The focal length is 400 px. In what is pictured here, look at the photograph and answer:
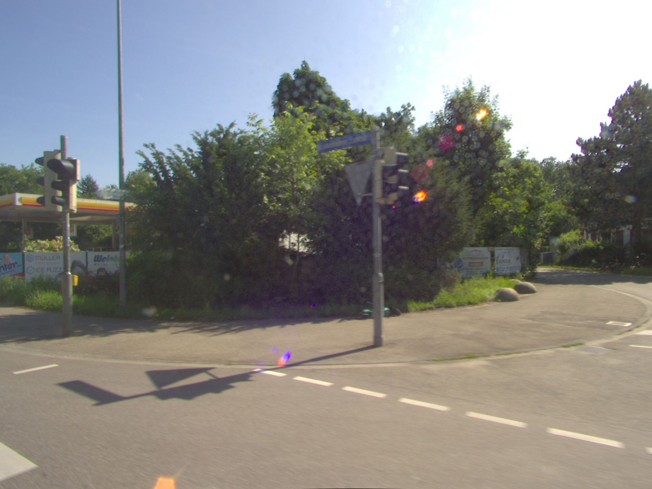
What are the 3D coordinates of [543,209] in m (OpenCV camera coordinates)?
(10.56, -1.63, 18.83)

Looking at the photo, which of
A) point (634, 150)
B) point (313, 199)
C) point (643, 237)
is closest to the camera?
point (313, 199)

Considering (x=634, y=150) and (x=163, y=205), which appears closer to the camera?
(x=163, y=205)

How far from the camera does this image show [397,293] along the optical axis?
36.7 feet

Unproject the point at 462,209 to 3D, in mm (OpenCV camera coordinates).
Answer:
(4069, -997, 11726)

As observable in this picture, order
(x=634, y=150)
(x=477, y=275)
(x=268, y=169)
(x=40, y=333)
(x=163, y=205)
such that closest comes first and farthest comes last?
(x=40, y=333), (x=163, y=205), (x=268, y=169), (x=477, y=275), (x=634, y=150)

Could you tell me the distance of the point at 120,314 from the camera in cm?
1015

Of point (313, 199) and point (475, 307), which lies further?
point (313, 199)

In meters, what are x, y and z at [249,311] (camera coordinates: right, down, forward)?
(-1.87, 1.59, 9.98)

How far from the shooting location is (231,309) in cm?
1027

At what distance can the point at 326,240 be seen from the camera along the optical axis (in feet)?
39.3

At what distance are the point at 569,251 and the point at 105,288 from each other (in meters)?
32.9

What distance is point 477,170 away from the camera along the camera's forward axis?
1708 cm

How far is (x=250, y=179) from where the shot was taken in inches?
456

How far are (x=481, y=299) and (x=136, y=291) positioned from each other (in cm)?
957

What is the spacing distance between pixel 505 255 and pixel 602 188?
11.9 meters

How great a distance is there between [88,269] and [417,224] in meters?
11.0

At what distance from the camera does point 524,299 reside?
11.8 meters

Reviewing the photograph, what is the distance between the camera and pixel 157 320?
376 inches

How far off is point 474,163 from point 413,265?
23.5 ft

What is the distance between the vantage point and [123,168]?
10574mm

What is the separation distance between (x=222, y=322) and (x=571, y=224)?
7328 centimetres

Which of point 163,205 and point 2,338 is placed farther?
point 163,205
